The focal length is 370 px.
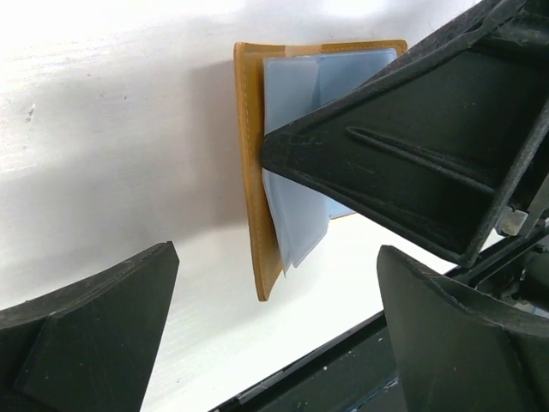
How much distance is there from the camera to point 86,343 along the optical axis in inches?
3.40

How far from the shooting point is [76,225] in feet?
0.556

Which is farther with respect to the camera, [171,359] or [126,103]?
[171,359]

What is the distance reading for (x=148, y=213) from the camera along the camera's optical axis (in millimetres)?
184

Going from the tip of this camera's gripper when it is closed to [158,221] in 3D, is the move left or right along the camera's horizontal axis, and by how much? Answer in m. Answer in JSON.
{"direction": "left", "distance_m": 0.059}

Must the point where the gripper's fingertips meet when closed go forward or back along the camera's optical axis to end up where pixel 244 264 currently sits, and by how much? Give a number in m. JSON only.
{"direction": "forward", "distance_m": 0.071}

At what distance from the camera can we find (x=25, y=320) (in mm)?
74

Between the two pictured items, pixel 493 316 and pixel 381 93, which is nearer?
pixel 493 316

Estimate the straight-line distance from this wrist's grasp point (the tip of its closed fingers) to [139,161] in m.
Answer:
0.080

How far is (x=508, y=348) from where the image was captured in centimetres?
5.9

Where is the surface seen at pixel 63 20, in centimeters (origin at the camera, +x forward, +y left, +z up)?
(14.8, 8.2, 7.2)

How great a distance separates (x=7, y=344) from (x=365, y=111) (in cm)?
10.8

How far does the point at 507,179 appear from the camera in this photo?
10.0 centimetres

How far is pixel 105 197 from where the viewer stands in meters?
0.172

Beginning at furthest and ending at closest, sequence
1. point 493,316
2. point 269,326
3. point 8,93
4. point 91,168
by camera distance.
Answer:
point 269,326, point 91,168, point 8,93, point 493,316

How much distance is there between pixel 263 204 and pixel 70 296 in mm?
78

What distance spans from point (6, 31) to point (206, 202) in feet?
0.345

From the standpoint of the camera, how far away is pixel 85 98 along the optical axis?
15.8 centimetres

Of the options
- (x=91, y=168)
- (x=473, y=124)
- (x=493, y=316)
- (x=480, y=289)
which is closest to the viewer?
(x=493, y=316)

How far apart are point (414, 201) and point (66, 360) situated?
0.105 meters

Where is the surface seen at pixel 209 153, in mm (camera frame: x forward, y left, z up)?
(191, 33, 27)

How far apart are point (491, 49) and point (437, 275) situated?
0.212ft

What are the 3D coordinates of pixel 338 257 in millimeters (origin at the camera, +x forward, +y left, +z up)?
(258, -45, -36)

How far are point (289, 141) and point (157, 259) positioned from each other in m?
0.062

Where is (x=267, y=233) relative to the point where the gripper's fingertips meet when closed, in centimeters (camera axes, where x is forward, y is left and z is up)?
(0.6, 0.4, 0.7)

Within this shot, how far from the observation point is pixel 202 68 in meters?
0.178

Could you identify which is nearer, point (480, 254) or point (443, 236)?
point (443, 236)
